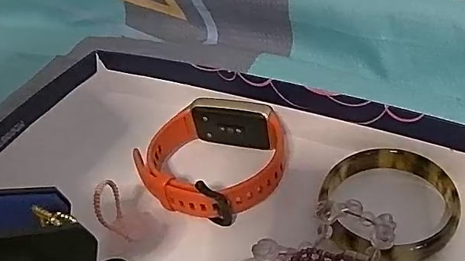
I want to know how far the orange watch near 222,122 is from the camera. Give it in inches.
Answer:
9.0 in
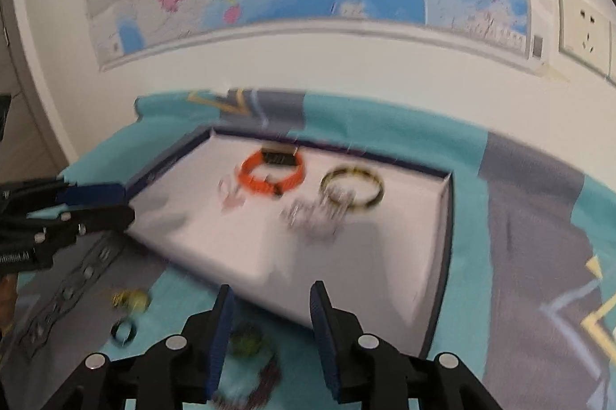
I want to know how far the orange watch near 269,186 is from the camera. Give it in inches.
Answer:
10.1 in
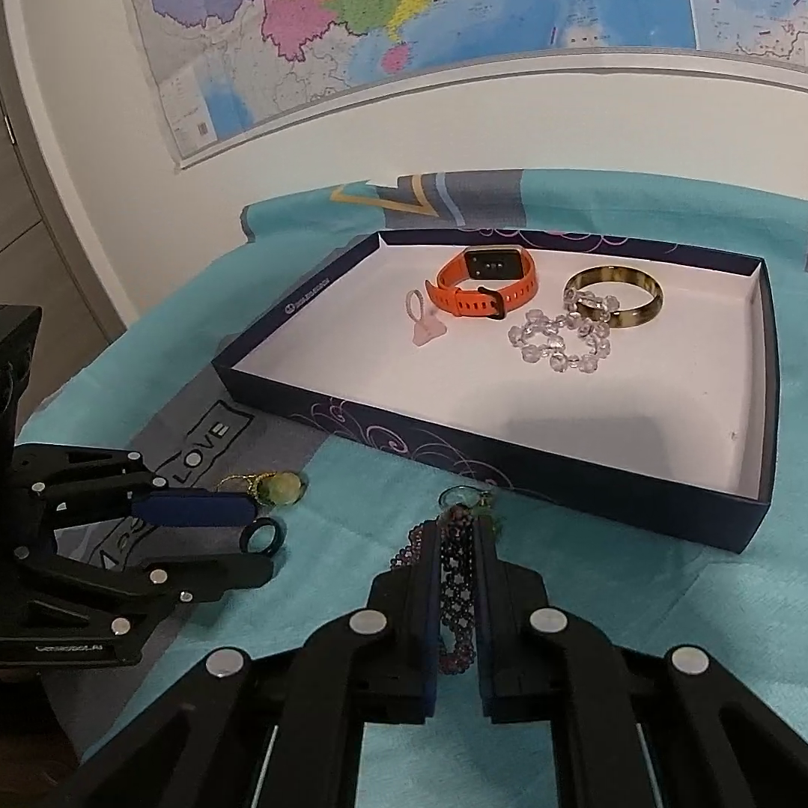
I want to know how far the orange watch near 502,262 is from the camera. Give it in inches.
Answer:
11.8 in
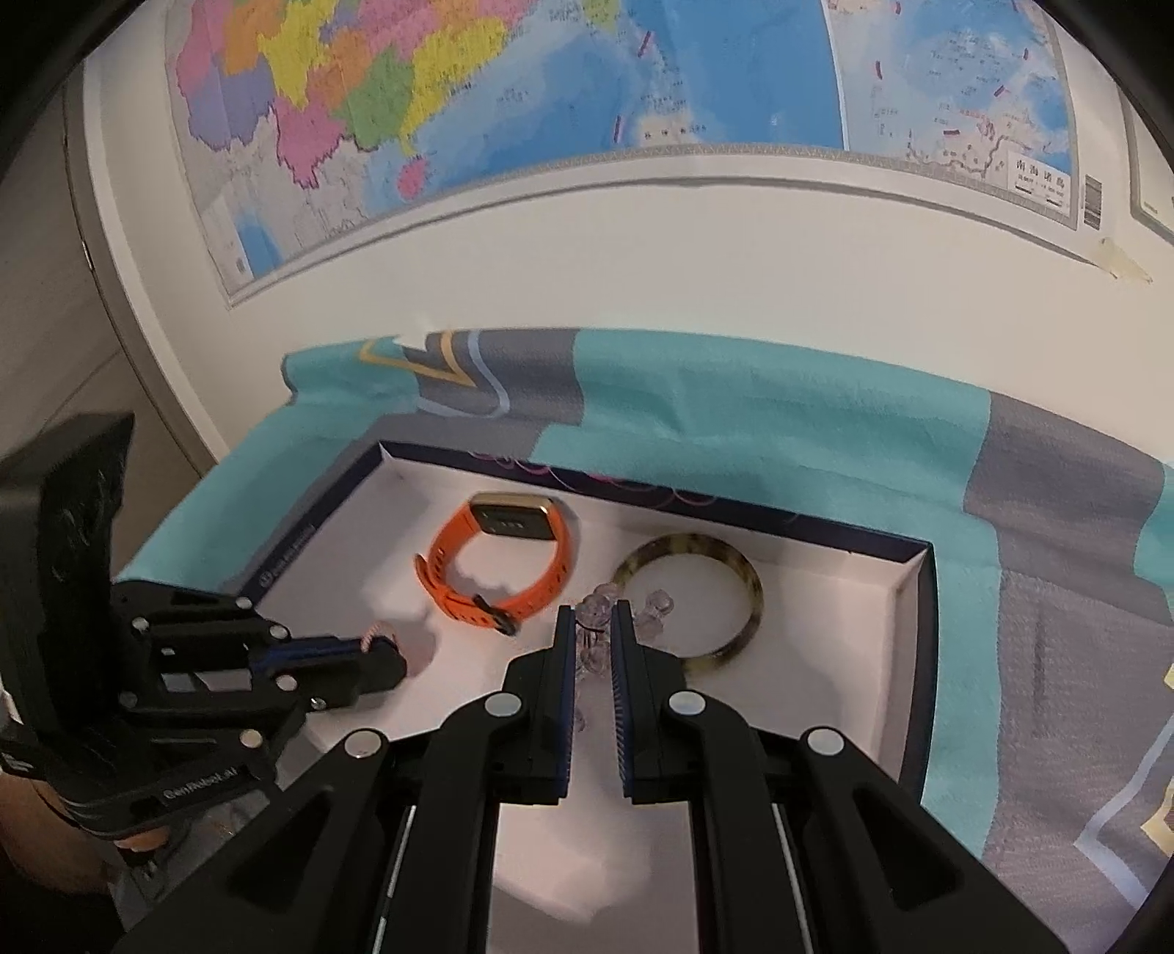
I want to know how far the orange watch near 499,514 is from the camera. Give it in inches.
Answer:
8.1 in
